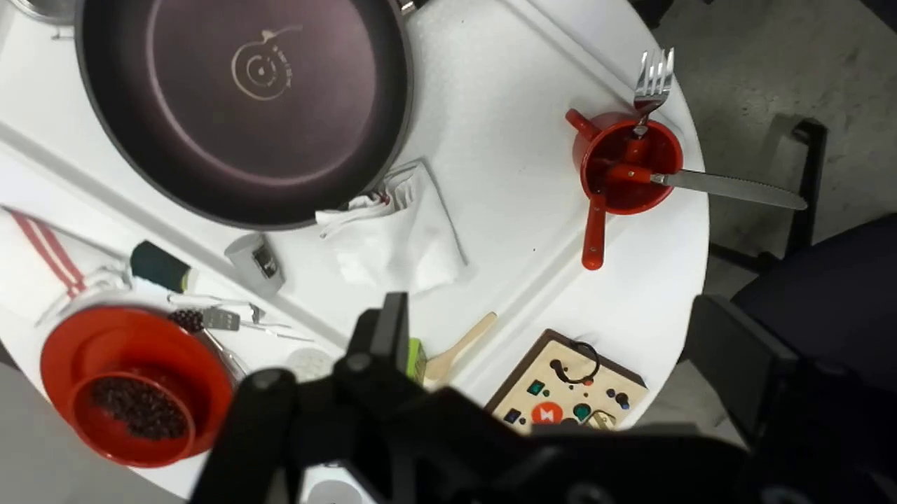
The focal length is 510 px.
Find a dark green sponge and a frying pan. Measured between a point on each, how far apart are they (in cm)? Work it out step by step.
Dark green sponge: at (156, 266), depth ≈ 61.7 cm
Frying pan: at (246, 125), depth ≈ 55.0 cm
Gap across the image ≈ 20.3 cm
Depth gap = 61.7 - 55.0 = 6.7 cm
Distance = √(gap across the image² + depth gap²) = √(20.3² + 6.7²) = 21.4 cm
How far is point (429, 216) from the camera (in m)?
0.55
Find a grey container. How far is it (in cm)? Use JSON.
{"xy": [253, 264], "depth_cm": 58.2}
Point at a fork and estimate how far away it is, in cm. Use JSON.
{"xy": [652, 104], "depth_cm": 41.9}
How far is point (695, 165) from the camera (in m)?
0.54
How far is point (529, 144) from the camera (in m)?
0.54
